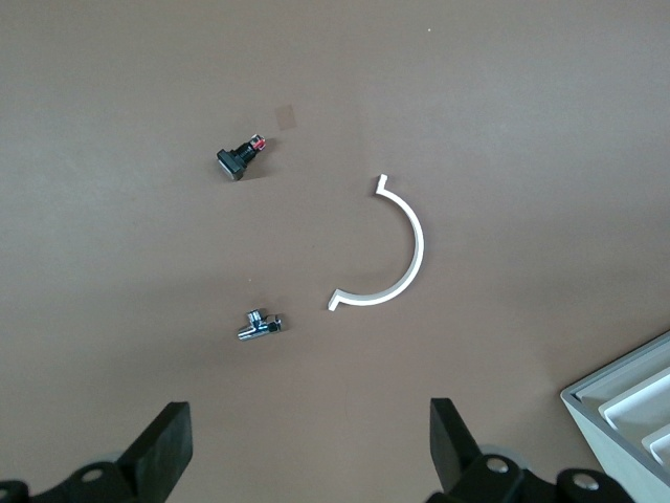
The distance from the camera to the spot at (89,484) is 0.100 m.
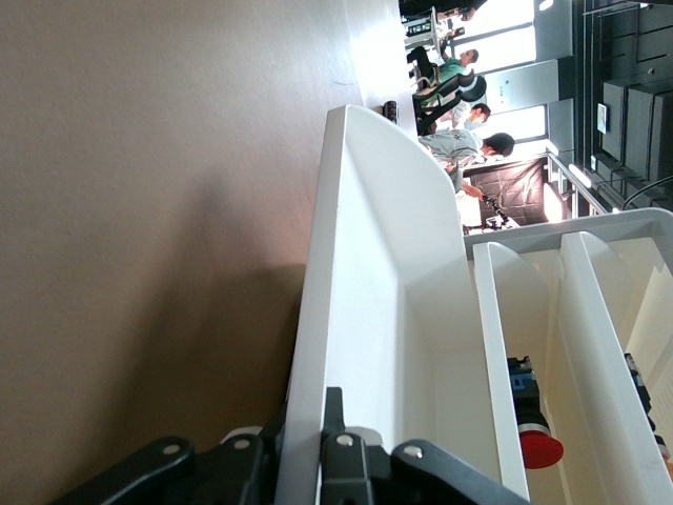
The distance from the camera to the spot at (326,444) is 0.114 m.
